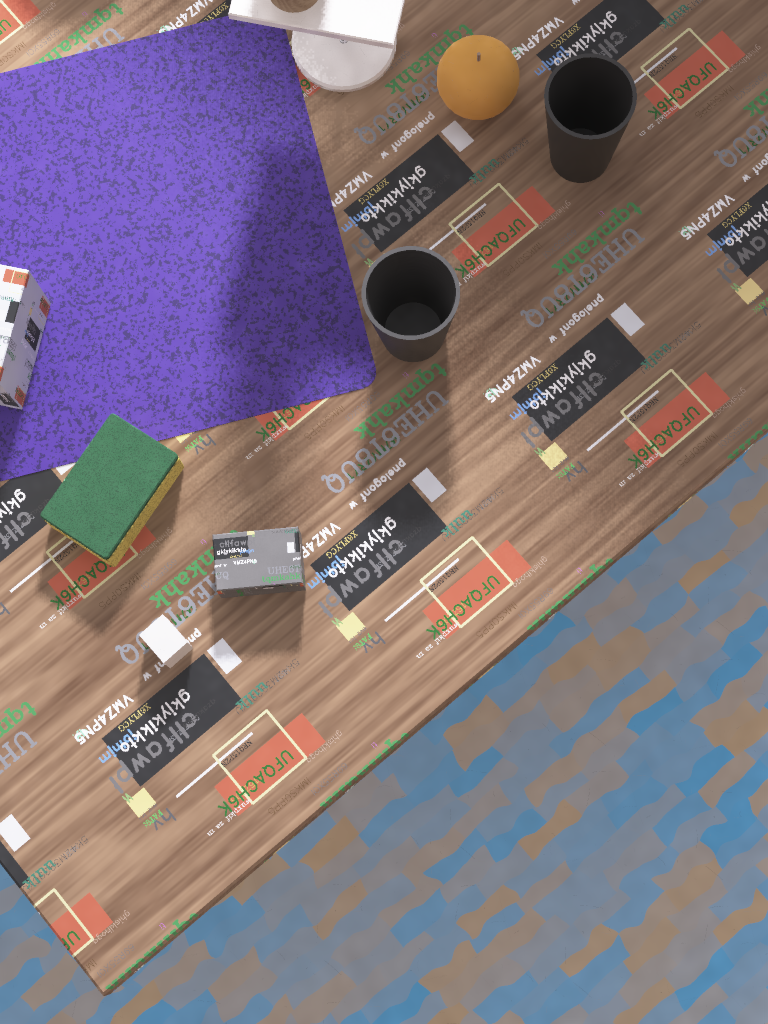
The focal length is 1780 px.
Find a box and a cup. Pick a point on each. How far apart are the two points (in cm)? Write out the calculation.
Box: pixel (259, 562), depth ~ 126.8 cm
Cup: pixel (411, 301), depth ~ 133.3 cm
Gap across the image ~ 22.2 cm
Depth gap = 133.3 - 126.8 = 6.5 cm
Total distance = sqrt(gap across the image**2 + depth gap**2) = sqrt(22.2**2 + 6.5**2) = 23.1 cm
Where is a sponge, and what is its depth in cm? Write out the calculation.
Pixel: (112, 490)
Edges: (76, 542), (149, 436)
Span in the image = sqrt((149 - 76)**2 + (542 - 436)**2) = 129 px
Real span ~ 9.3 cm
Distance from the camera = focal length * real span / span in the image = 1780 * 9.3 / 129 = 128.3 cm
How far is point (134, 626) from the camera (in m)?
1.294
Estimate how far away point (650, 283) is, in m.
1.335
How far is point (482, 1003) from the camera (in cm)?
184.0
